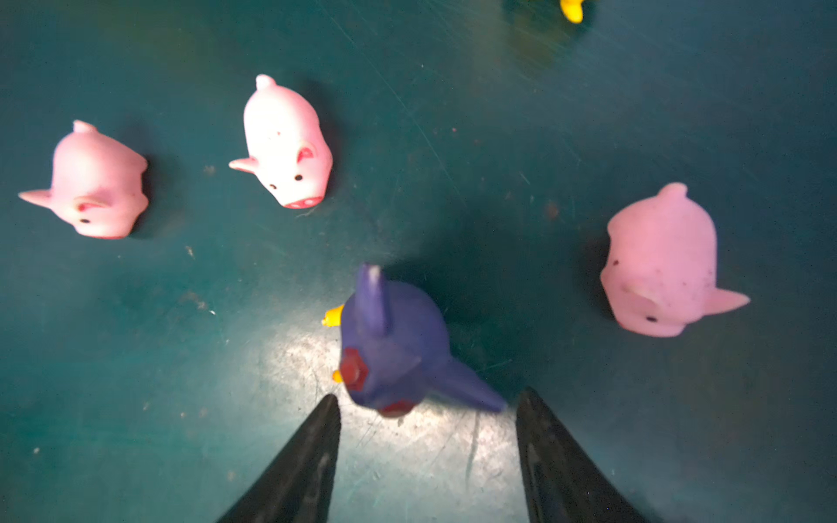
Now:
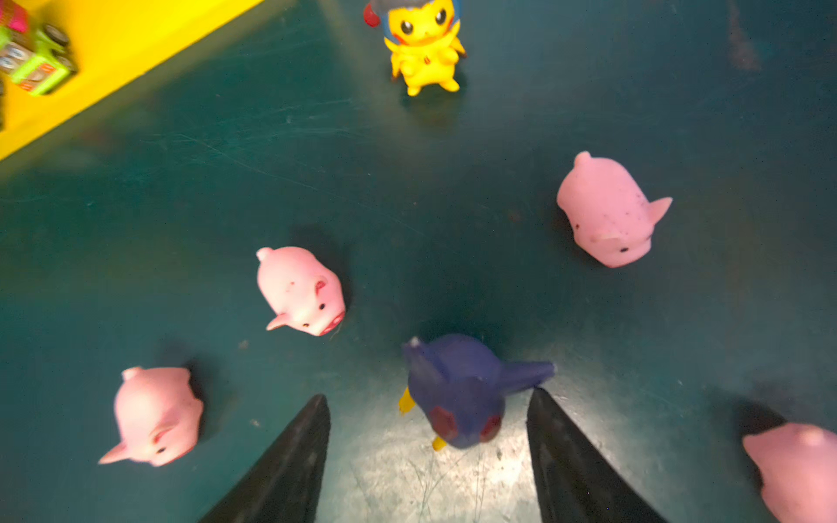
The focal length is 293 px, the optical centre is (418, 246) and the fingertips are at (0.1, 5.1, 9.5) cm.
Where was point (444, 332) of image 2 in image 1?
[411, 281]
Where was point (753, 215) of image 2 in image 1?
[811, 368]
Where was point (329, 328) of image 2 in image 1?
[297, 205]
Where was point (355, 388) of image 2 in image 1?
[297, 279]
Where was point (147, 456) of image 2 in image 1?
[70, 219]
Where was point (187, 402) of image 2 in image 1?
[131, 192]
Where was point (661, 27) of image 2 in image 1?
out of view
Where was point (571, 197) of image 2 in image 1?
[631, 227]
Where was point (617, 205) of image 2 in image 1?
[679, 269]
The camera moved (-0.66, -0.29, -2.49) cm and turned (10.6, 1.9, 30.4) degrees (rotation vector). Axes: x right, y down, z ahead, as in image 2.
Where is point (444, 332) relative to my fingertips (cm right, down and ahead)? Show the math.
Same point in image 1: (411, 281)
Lens distortion: small
Corrected for the turn = (411, 281) rotated by (-10.6, -1.9, -30.4) degrees = (435, 337)
Shift in x = 435 − 444 = -9 px, too small to triangulate
Estimated depth ≈ 15.2 cm
Right of the camera ≈ 1.3 cm
Down from the camera ≈ 4.2 cm
From the fingertips = (right, down, depth) − fingertips = (1.3, 4.2, 15.2) − (0.1, 5.1, 9.5) = (1.2, -0.9, 5.7) cm
Between the fingers? no
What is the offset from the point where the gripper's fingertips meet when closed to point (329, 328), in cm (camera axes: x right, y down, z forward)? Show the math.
Same point in image 1: (297, 205)
Lens distortion: small
Corrected for the turn = (297, 205) rotated by (-10.6, -1.9, -30.4) degrees = (294, 328)
Shift in x = 294 − 329 = -35 px
Pixels from centre = 294 − 418 = -124 px
Depth = (focal length × move right − pixels from centre × move ahead) / shift = (293 × (-0.66) − (-124) × (-2.49)) / (-35) = (-193.38 − 308.76) / (-35) = -502.14 / (-35) = 14.3 cm
Right of the camera ≈ -4.4 cm
Down from the camera ≈ 3.7 cm
From the fingertips = (right, down, depth) − fingertips = (-4.4, 3.7, 14.3) − (0.1, 5.1, 9.5) = (-4.5, -1.4, 4.8) cm
Between the fingers? no
